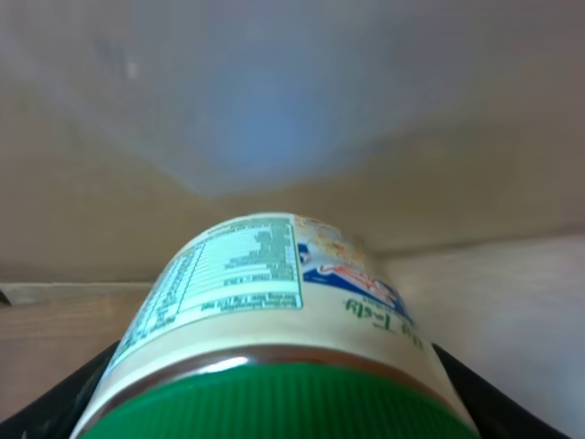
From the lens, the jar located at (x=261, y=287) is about 7.3 cm away.
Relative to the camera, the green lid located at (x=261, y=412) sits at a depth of 5.2 cm.
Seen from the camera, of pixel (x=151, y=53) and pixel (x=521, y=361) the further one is pixel (x=521, y=361).
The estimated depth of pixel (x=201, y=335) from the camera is 6.5 cm.
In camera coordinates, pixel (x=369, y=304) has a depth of 7.5 cm.
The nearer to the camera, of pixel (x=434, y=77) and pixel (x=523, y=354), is pixel (x=434, y=77).
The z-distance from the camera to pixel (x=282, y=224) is 9.4 cm.
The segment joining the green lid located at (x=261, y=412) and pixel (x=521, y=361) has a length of 24.2 cm.
